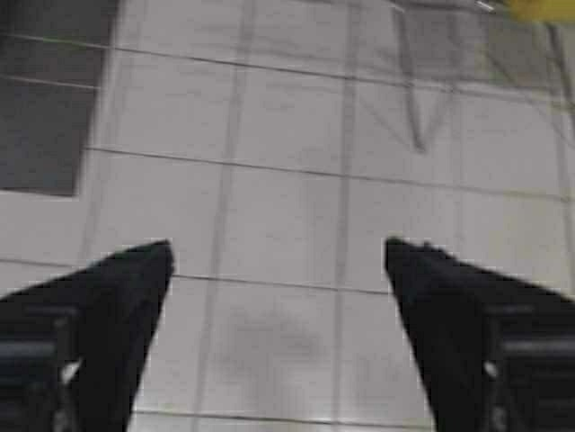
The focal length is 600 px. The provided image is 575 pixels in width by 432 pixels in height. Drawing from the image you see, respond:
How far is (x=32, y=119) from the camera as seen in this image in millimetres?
1288

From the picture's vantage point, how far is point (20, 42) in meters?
1.353

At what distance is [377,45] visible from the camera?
1524 millimetres

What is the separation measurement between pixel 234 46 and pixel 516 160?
74.4 cm

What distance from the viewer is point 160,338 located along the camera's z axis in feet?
3.970

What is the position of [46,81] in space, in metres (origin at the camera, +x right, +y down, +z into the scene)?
(-0.541, -0.340, 1.336)

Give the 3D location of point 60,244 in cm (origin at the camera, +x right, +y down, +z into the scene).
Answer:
(-47.0, 2.2, 123.6)

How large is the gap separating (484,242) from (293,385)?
0.555m

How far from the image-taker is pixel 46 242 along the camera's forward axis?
4.038 feet

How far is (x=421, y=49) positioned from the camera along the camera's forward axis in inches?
60.69

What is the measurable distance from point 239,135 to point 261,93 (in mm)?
128

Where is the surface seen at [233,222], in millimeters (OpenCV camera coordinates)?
(-121, -24, 1311)

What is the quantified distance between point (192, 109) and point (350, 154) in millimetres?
384

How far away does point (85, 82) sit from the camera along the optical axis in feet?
4.453

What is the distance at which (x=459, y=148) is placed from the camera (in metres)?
1.459

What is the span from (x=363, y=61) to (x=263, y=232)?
0.527 meters

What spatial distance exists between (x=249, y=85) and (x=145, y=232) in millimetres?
439

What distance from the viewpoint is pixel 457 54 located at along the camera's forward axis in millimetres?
1550
